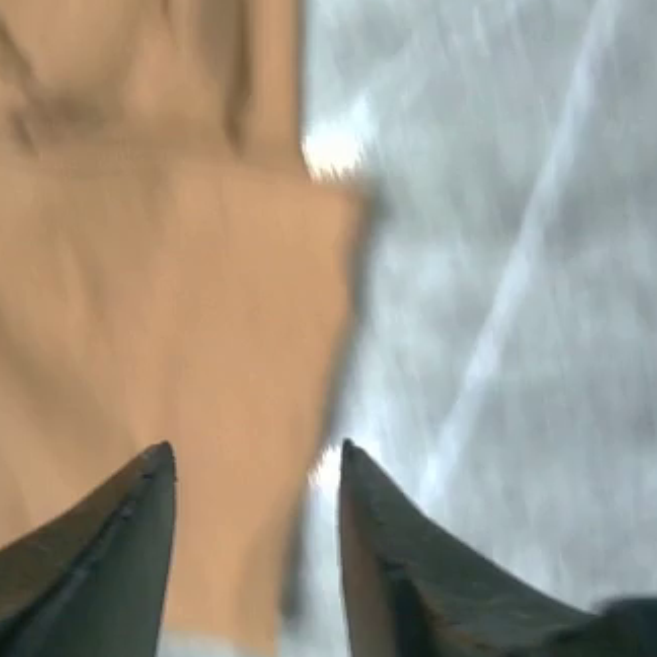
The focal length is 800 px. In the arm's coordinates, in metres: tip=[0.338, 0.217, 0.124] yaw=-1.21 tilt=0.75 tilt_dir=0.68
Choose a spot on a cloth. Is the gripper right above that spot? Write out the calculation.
Cloth: at (88, 254)
Where the gripper would land: (367, 366)
Error right in the image ~ -0.089 m
Error up in the image ~ 0.036 m
Image right, in the arm's axes = (cos(yaw), sin(yaw)) = (cos(-1.21), sin(-1.21)) = (0.353, -0.936)
Image up, in the arm's axes = (-sin(yaw), cos(yaw)) = (0.936, 0.353)
Move = error right * image right + error up * image up = -0.089 * (0.353, -0.936) + 0.036 * (0.936, 0.353) = (0.002, 0.096) m
Target = tip + move = (0.338, 0.217) + (0.002, 0.096) = (0.340, 0.313) m
Distance to move = sqrt(0.002**2 + 0.096**2) = 0.096 m
Lined up (within 0.02 m)? 0.096 >= 0.02, so no
